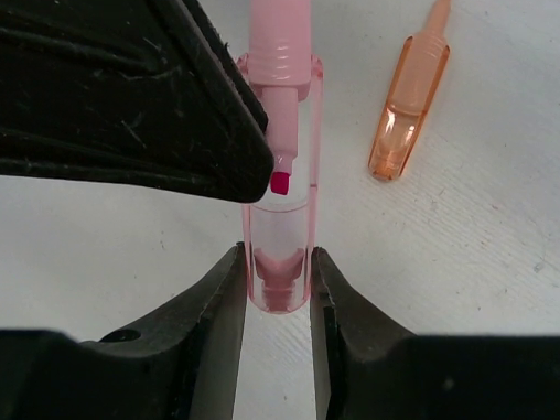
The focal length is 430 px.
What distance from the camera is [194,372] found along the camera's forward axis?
70 mm

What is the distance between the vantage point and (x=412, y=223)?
0.248 meters

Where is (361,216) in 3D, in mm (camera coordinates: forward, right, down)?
(256, 48, 4)

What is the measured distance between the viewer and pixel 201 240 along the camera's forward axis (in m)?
0.280

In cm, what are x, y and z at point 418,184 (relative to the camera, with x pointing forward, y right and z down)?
(24.9, 8.1, -1.5)

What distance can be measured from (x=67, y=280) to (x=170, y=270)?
0.078 m

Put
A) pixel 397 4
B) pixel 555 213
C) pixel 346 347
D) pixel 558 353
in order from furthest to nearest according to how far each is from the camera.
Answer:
pixel 397 4 → pixel 555 213 → pixel 346 347 → pixel 558 353

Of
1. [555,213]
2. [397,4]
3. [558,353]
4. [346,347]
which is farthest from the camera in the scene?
[397,4]

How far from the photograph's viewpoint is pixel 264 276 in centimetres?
13.9

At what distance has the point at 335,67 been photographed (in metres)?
0.266

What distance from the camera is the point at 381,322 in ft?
0.277

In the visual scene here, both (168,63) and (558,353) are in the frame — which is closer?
(558,353)

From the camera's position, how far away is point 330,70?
26.7 centimetres

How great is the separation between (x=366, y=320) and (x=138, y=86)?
0.062 m

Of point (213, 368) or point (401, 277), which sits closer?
point (213, 368)

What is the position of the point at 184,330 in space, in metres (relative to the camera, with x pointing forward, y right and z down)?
(0.079, -0.017, 0.022)

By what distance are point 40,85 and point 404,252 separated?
21.1cm

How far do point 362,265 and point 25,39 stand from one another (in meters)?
0.211

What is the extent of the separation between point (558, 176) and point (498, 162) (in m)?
0.032

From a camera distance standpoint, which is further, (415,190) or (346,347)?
(415,190)

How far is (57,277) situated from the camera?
305 millimetres

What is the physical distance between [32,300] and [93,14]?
292 millimetres

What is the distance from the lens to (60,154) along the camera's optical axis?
0.267 feet
